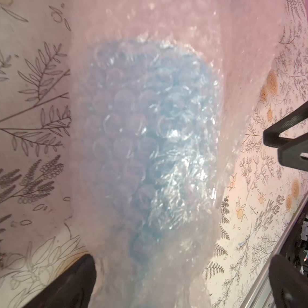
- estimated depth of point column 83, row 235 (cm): 14.0
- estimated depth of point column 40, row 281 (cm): 12.9
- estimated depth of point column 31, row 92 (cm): 13.0
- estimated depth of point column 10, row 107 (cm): 12.5
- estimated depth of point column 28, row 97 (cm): 12.9
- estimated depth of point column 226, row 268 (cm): 21.0
